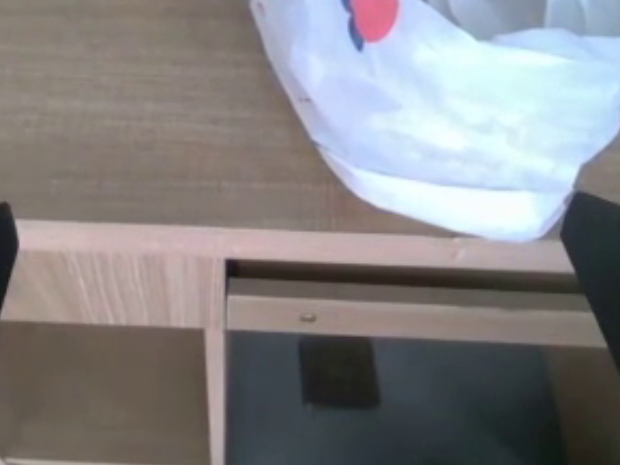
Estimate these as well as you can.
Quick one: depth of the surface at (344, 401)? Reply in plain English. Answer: The distance between the lens and the surface at (344, 401) is 108.2 centimetres.
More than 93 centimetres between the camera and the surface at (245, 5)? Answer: No.
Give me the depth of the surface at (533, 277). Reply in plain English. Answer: The range from the camera to the surface at (533, 277) is 46.1 centimetres.
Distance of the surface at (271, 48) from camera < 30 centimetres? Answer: No.
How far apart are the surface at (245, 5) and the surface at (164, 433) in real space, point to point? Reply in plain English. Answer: Taking depth into account, the surface at (245, 5) and the surface at (164, 433) are 60.8 centimetres apart.
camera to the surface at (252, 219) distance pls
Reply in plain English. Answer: In camera coordinates, the surface at (252, 219) has a depth of 37.2 centimetres.
